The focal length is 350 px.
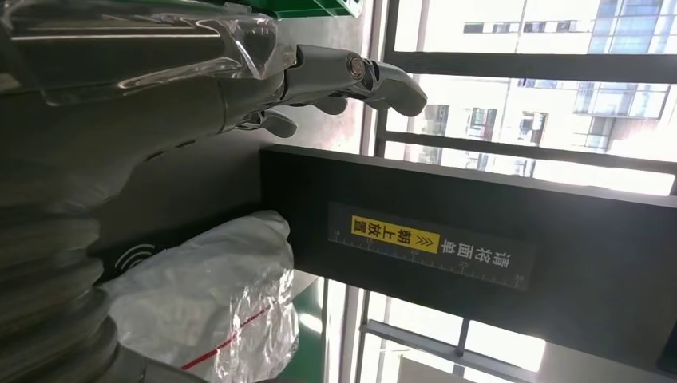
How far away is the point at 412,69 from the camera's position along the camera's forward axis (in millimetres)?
2127

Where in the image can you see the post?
(479, 255)

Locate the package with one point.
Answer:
(215, 303)
